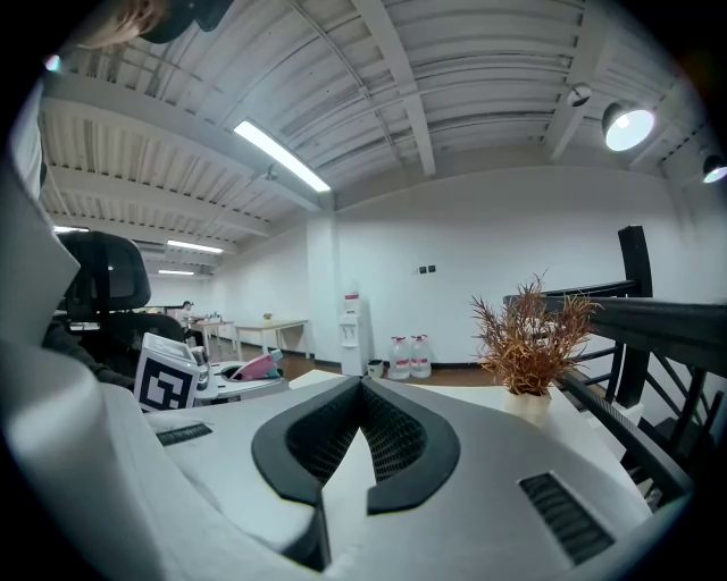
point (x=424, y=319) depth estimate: 6.1 ft
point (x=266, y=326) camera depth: 6.0 ft
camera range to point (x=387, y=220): 6.7 ft
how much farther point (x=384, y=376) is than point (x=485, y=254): 0.9 ft
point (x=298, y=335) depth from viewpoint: 8.4 ft
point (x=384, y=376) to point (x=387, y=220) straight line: 6.1 ft
